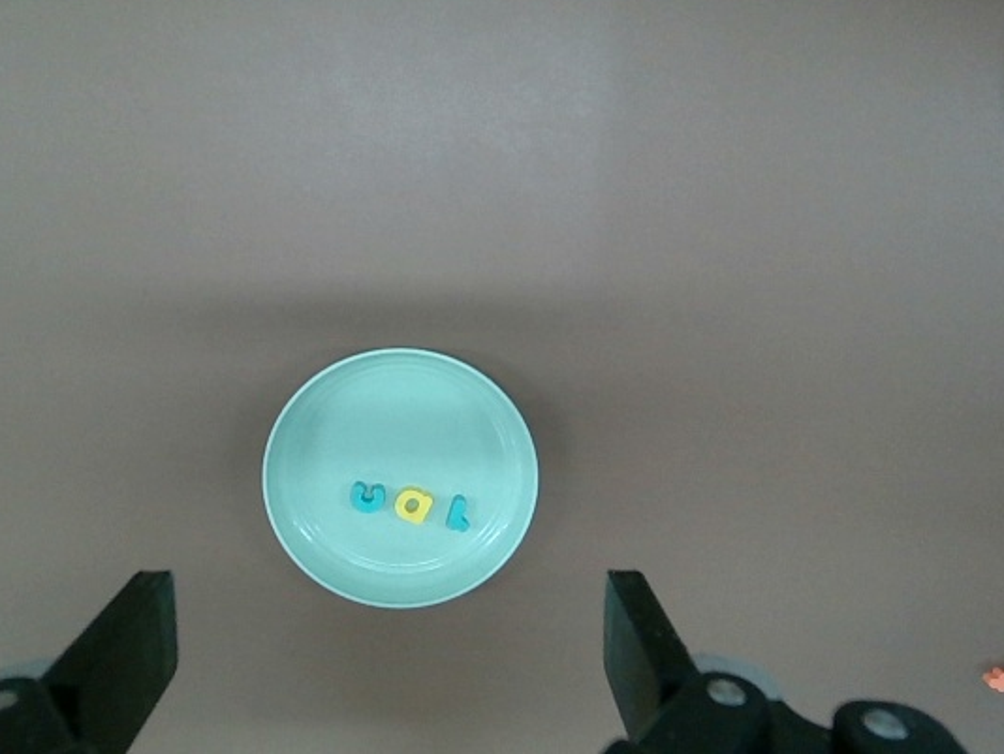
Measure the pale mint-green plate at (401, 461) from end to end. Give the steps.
Actual size ≈ 19.7 cm
Edges: (264, 477), (536, 477)
Size in pixels = 536 - 264 = 272 px
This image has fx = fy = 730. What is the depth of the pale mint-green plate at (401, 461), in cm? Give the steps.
Depth = focal length * actual size / size in pixels = 730 * 19.7 / 272 = 52.9 cm
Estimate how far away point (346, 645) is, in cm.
57.4
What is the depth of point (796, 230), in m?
0.527
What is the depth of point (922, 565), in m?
0.575
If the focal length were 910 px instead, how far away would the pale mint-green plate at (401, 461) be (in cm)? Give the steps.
Depth = focal length * actual size / size in pixels = 910 * 19.7 / 272 = 65.9 cm
